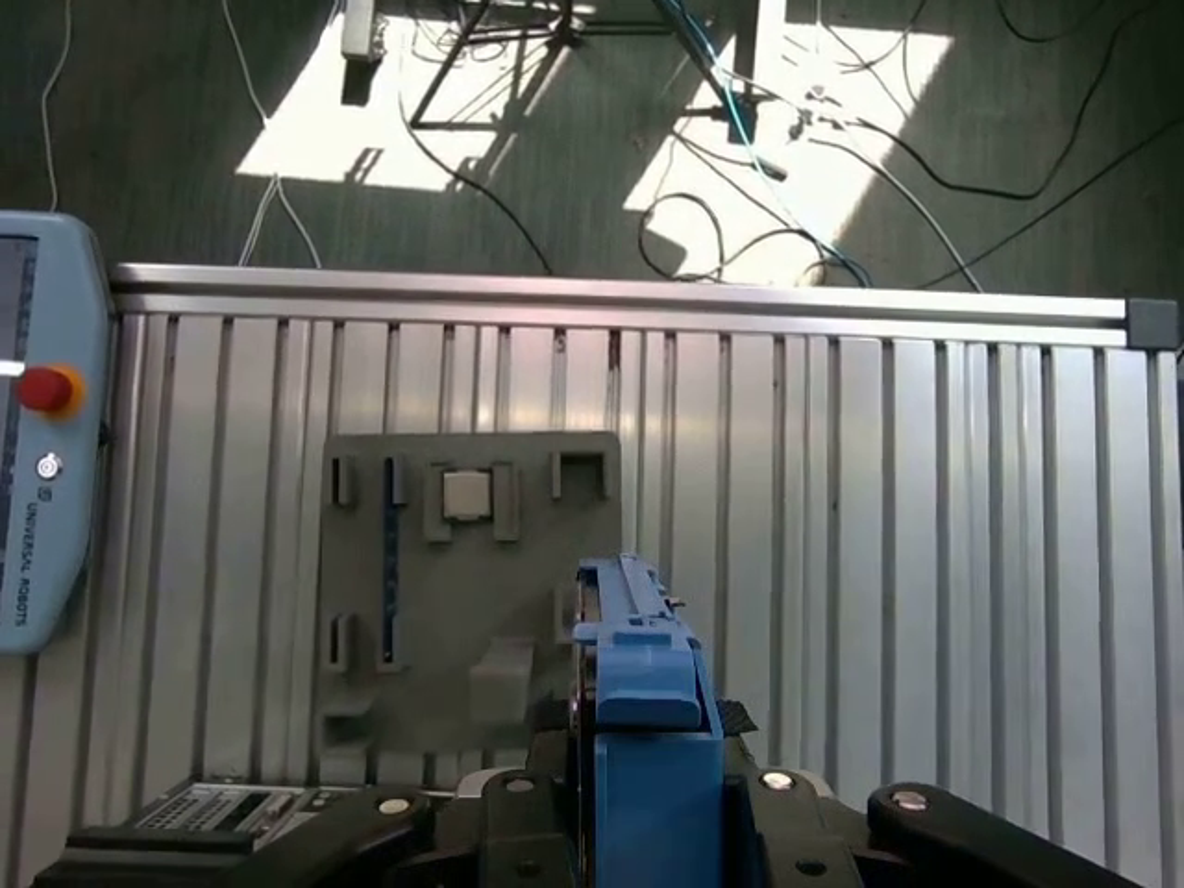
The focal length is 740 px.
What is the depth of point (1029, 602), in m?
0.524
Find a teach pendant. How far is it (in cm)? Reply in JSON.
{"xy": [37, 465], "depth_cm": 47.9}
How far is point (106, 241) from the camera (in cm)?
138.5
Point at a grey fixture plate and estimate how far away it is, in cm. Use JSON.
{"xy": [428, 557], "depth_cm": 50.7}
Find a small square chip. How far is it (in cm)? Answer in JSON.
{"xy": [467, 493], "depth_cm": 50.3}
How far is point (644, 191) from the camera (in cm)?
140.8
